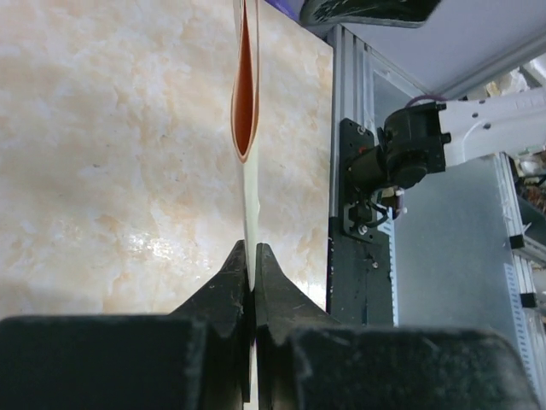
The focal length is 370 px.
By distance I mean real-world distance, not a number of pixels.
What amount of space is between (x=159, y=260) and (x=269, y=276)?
27.8 centimetres

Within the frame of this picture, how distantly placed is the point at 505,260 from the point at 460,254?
171 millimetres

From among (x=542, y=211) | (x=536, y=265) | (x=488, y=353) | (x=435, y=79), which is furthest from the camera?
(x=542, y=211)

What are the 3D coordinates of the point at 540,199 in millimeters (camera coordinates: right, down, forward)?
(2057, -43, 2934)

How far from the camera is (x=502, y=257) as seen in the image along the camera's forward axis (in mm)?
776

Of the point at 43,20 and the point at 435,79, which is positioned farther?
the point at 435,79

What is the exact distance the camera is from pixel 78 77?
36.4 cm

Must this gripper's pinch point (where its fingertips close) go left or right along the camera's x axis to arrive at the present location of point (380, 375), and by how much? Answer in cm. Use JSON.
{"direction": "right", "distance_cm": 1.7}

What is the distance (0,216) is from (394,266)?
497 mm

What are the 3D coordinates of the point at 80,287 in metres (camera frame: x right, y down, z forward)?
(-0.166, 0.071, 0.308)

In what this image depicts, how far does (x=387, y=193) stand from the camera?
607 mm

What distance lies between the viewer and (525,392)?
0.031m

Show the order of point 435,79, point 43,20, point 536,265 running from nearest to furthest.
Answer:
point 43,20, point 435,79, point 536,265

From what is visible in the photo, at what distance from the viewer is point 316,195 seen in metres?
0.519

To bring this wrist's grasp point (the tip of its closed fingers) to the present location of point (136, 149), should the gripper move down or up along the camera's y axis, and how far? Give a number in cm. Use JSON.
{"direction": "up", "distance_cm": 7.8}

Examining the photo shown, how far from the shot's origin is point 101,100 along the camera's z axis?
1.220ft

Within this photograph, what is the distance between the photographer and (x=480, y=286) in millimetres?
690

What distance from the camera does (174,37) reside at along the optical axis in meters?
0.454

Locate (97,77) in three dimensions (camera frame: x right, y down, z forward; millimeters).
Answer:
(-185, -134, 377)

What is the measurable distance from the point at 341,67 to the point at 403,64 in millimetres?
190

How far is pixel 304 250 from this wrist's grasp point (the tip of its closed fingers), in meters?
0.330

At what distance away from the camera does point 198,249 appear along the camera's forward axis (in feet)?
1.267

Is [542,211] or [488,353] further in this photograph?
[542,211]

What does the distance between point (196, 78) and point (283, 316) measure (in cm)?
43.1

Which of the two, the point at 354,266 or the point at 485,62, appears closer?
the point at 354,266

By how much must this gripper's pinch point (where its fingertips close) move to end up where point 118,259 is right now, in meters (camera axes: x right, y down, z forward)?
(-0.136, 0.031, 0.185)

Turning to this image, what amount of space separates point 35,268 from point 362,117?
53.0 cm
